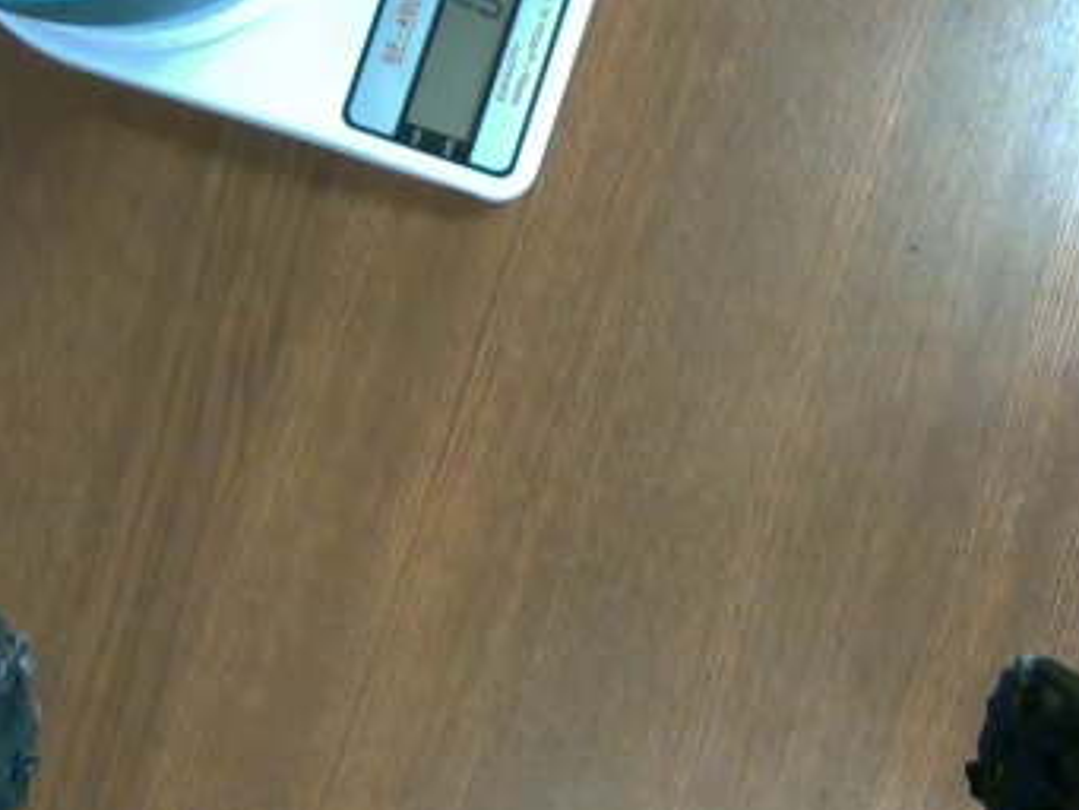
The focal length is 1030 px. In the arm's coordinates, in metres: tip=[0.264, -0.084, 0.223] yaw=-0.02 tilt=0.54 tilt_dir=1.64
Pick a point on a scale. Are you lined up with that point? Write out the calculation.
Scale: pixel (390, 52)
Going straight down, the gripper lands at: (560, 505)
Error right in the picture ≈ -0.053 m
Error up in the picture ≈ 0.141 m
Picture right, in the arm's axes = (cos(yaw), sin(yaw)) = (cos(-0.02), sin(-0.02)) = (1.000, -0.020)
Picture up, in the arm's axes = (-sin(yaw), cos(yaw)) = (0.020, 1.000)
Move = error right · picture right + error up · picture up = -0.053 · (1.000, -0.020) + 0.141 · (0.020, 1.000) = (-0.050, 0.142) m
New position = tip + move = (0.264, -0.084) + (-0.050, 0.142) = (0.214, 0.058) m
Distance to move = √((-0.050)² + 0.142²) = 0.151 m
Lined up (within 0.02 m)? 0.151 ≥ 0.02, so no
